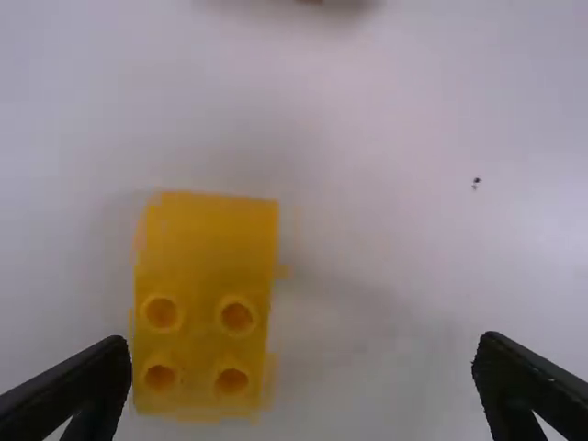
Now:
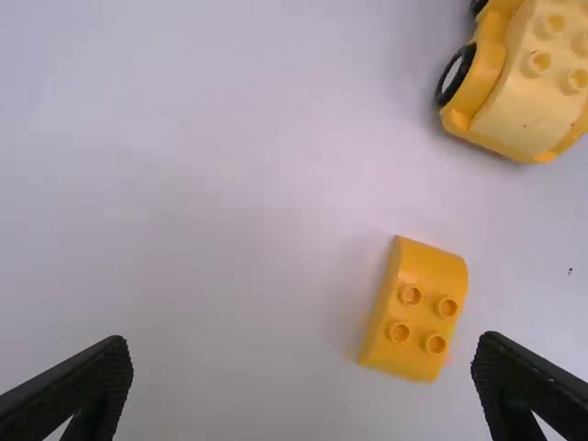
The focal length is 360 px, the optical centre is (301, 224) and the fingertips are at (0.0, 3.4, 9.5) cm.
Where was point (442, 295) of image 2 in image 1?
[217, 299]
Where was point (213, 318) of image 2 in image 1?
out of view
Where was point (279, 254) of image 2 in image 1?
out of view
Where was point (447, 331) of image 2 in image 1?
[244, 356]
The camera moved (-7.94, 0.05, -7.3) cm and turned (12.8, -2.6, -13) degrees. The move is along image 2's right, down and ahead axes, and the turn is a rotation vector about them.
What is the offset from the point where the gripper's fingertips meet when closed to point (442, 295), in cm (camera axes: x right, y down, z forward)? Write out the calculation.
In image 1: (217, 299)
Lens distortion: small
With the camera's turn undone = (217, 299) rotated by (-12.8, 2.6, 13) degrees = (204, 365)
Parallax in x = 204 - 442 = -238 px
Pixels from centre = 204 - 301 = -97 px
Depth = (focal length * move right - pixels from centre * move ahead) / parallax = (360 * (-7.94) - (-97) * (-7.3)) / (-238) = (-2858.4 - 708.1) / (-238) = -3566.5 / (-238) = 15.0 cm
Right of the camera = (x - centre x) * depth / focal length = (442 - 301) * 15.0 / 360 = 5.9 cm
Down from the camera = (y - centre y) * depth / focal length = (295 - 224) * 15.0 / 360 = 3.0 cm
From the fingertips = (right, down, depth) - fingertips = (5.9, 3.0, 15.0) - (0.0, 3.4, 9.5) = (5.9, -0.4, 5.5) cm
Between the fingers? no
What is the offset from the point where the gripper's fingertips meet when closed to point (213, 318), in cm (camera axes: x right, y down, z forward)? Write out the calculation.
In image 1: out of view, so can't triangulate
Depth ~ 16.8 cm
Right of the camera = (x - centre x) * depth / focal length = (213 - 301) * 16.8 / 360 = -4.1 cm
Down from the camera = (y - centre y) * depth / focal length = (318 - 224) * 16.8 / 360 = 4.4 cm
From the fingertips = (right, down, depth) - fingertips = (-4.1, 4.4, 16.8) - (0.0, 3.4, 9.5) = (-4.1, 1.0, 7.3) cm
Between the fingers? no
